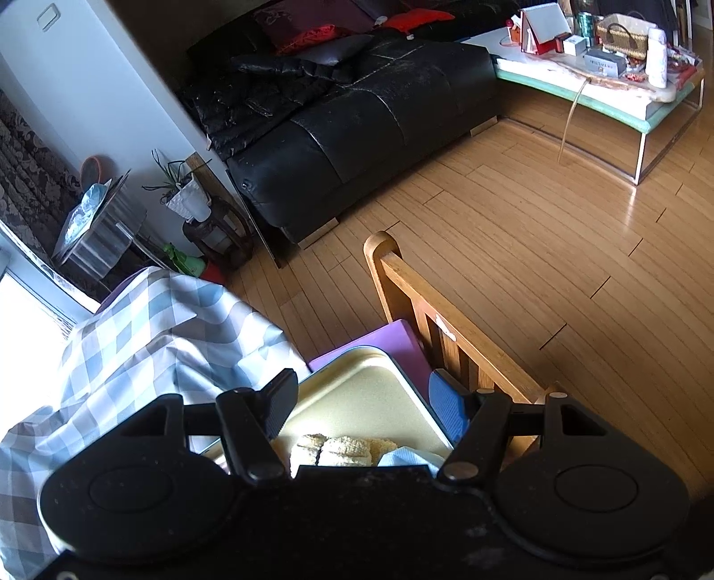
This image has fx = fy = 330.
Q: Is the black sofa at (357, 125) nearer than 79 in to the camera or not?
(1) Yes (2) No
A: (1) Yes
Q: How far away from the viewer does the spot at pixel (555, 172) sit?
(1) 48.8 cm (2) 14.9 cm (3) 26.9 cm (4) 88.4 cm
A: (4) 88.4 cm
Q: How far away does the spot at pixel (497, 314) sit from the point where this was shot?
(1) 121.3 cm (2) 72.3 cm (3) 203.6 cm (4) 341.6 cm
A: (2) 72.3 cm
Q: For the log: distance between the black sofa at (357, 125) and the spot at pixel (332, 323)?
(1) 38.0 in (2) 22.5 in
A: (2) 22.5 in
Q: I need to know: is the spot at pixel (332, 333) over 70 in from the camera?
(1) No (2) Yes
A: (1) No
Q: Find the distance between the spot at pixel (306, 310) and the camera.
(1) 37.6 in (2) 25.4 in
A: (1) 37.6 in
